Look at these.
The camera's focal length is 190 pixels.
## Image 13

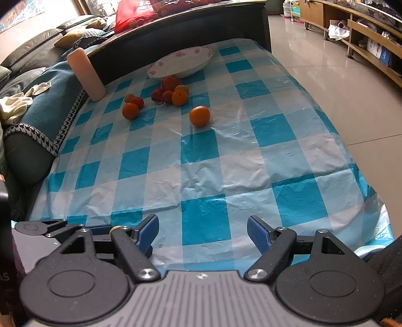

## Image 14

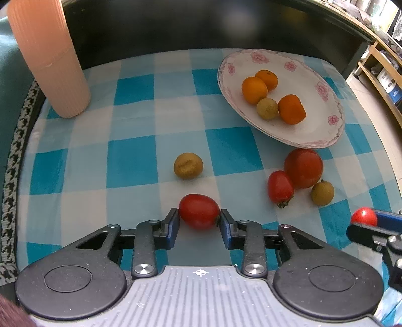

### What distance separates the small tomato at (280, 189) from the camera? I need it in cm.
16.6

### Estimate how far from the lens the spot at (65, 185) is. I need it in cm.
16.9

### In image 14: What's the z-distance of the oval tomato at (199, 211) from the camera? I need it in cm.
14.0

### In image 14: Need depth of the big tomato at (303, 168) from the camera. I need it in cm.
16.5

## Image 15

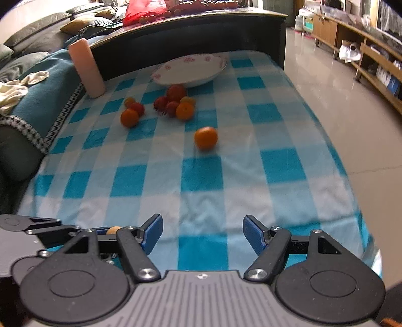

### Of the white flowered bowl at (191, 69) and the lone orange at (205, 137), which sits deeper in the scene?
white flowered bowl

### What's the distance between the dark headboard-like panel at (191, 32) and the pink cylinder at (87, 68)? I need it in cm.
30.8

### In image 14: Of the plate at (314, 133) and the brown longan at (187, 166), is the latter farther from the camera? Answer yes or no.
no

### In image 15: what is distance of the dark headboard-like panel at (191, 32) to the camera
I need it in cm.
41.8

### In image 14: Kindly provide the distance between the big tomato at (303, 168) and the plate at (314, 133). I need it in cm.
7.8

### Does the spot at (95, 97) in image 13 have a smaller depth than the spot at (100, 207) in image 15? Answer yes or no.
no

